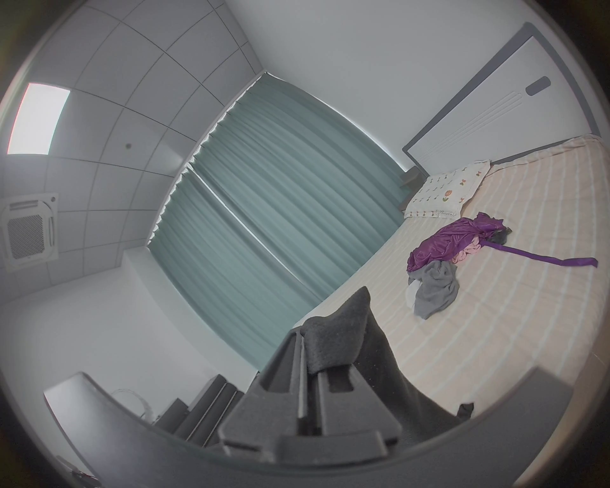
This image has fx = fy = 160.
In camera coordinates, the spot at 292,165 has a depth of 170 cm.
The spot at 232,326 sits 211 cm from the camera.
The spot at 169,319 and the spot at 399,105 sit about 343 cm from each other.
The camera sees the spot at 256,352 at a depth of 212 cm.
distance from the spot at 232,326 to the spot at 342,286 is roughly 174 cm
The spot at 373,144 appears at a camera distance of 153 cm.
The estimated depth of the spot at 342,286 from the camera is 143 cm.
Between the spot at 399,105 and the spot at 169,319, the object deeper in the scene is the spot at 169,319.
